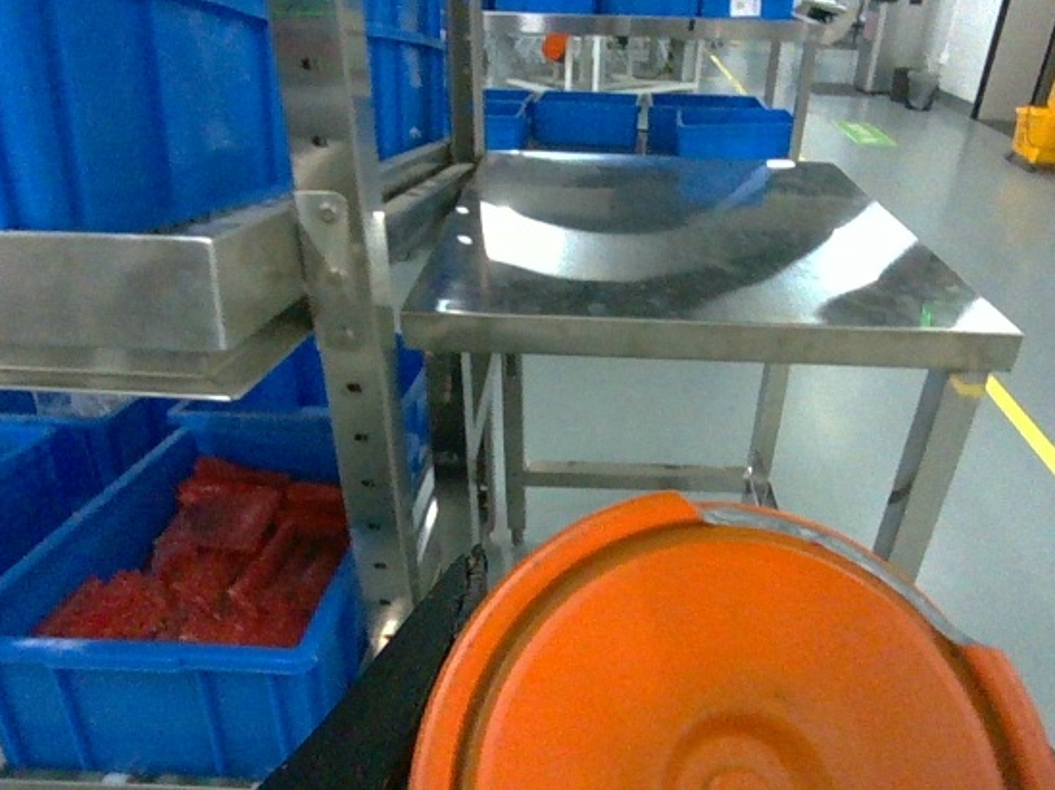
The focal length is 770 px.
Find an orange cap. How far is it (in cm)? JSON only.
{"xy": [688, 673], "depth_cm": 6.8}
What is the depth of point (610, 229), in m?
0.906
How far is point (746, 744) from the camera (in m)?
0.068
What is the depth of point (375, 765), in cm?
6.4
